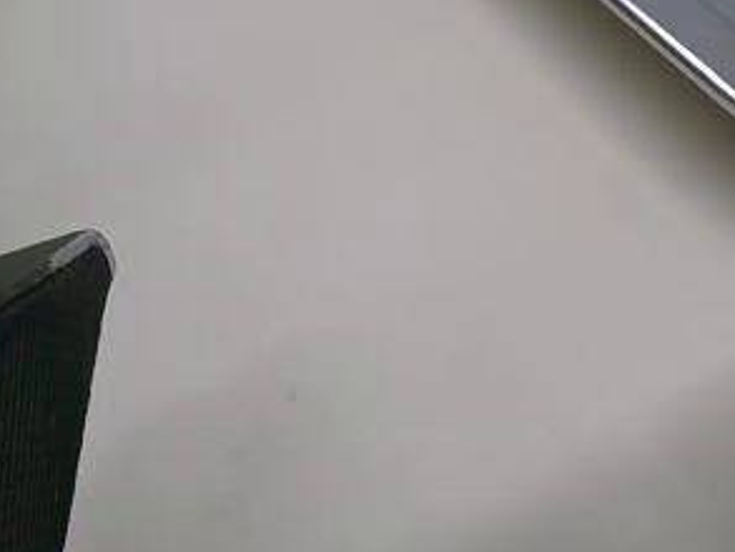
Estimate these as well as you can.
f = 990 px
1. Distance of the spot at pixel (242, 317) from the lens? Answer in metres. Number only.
0.155
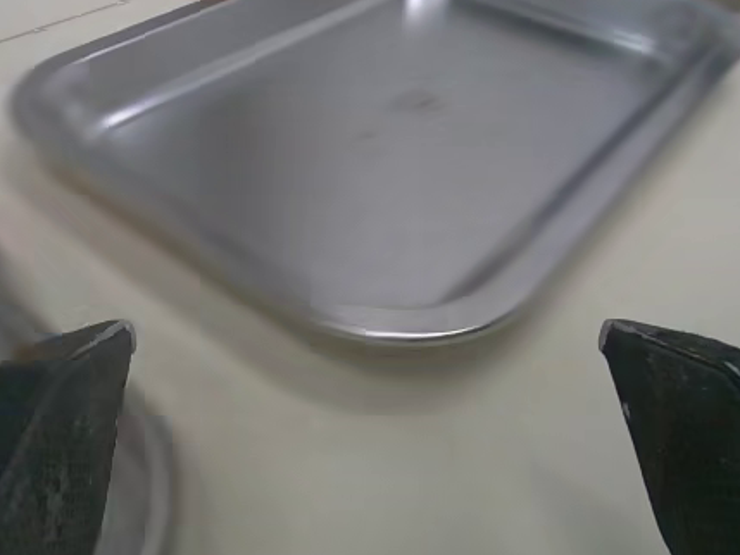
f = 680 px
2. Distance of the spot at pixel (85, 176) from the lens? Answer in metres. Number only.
0.207
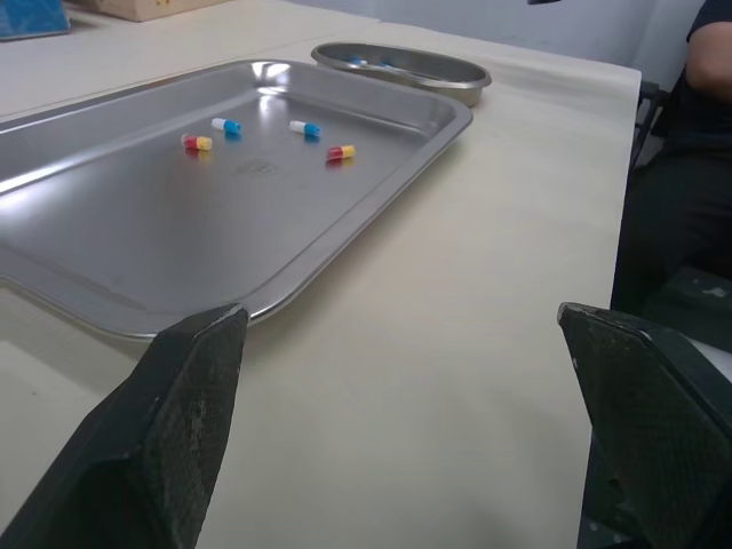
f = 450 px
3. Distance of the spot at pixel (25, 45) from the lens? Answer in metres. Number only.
0.447
